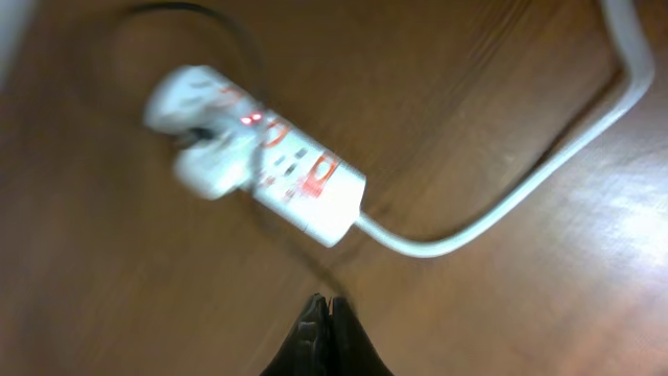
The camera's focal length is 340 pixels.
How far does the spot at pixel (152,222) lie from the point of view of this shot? 0.356 meters.
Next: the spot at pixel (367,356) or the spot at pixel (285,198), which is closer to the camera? The spot at pixel (367,356).
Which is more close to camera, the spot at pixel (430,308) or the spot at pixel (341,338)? The spot at pixel (341,338).
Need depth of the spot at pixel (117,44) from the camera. 0.336 meters.
